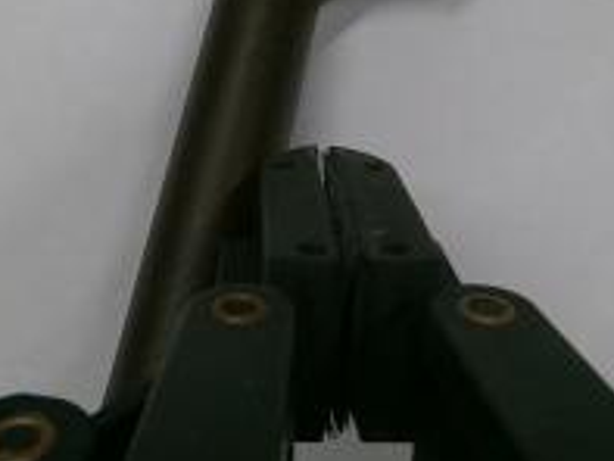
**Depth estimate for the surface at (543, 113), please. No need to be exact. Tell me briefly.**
The surface at (543, 113) appears at a camera distance of 12 cm.

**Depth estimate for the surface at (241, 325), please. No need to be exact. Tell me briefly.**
The surface at (241, 325) appears at a camera distance of 7 cm.

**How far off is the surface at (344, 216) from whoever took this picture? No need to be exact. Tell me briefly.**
Relative to the camera, the surface at (344, 216) sits at a depth of 9 cm.

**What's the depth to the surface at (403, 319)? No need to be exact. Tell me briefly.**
The surface at (403, 319) has a depth from the camera of 8 cm.

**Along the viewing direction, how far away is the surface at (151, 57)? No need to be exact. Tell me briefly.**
The surface at (151, 57) is at a depth of 13 cm.

